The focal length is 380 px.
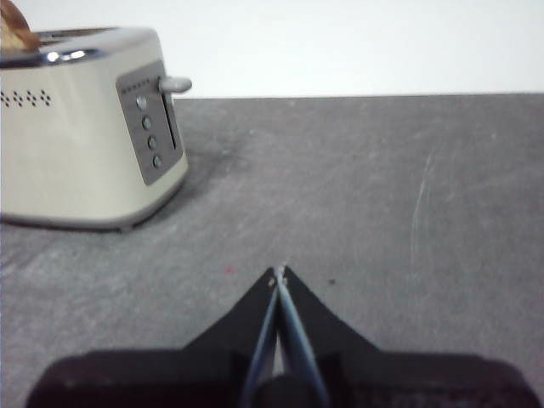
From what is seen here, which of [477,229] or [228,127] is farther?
[228,127]

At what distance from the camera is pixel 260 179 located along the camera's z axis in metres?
0.478

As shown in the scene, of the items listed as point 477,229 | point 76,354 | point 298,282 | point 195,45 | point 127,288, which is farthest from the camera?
point 195,45

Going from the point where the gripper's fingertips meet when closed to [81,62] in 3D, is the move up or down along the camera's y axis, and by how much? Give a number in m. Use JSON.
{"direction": "up", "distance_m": 0.142}

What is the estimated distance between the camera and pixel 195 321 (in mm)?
288

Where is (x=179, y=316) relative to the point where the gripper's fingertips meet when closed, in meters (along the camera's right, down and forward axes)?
(-0.077, 0.057, 0.170)

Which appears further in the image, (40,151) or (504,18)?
(504,18)

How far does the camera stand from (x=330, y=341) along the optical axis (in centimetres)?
8.3

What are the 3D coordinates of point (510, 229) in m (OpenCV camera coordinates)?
(0.212, 0.025, 0.352)

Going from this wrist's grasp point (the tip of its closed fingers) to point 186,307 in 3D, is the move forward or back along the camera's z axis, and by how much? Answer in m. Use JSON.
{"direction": "forward", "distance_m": 0.178}

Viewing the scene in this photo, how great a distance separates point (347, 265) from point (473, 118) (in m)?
0.406

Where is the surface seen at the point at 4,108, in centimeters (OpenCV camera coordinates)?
(-23.4, -8.1, 32.8)

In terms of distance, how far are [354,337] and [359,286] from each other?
22.7 cm

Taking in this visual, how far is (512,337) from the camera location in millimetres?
254

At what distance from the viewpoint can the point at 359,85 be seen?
73.2cm

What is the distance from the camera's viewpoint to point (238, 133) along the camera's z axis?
2.049 ft

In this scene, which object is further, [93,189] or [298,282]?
[93,189]

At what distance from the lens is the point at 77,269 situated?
35.2 cm

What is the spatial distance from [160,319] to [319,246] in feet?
0.491

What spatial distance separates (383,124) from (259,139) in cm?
19.7

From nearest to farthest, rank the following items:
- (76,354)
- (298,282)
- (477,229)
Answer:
(298,282) < (76,354) < (477,229)

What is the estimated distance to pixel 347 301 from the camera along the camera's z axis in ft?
0.961

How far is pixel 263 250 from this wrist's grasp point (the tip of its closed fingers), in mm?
232

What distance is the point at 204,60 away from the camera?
2.523 feet

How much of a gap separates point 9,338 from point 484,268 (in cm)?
37.2

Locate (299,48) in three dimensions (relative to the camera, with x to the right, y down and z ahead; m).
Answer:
(0.039, -0.288, 0.720)
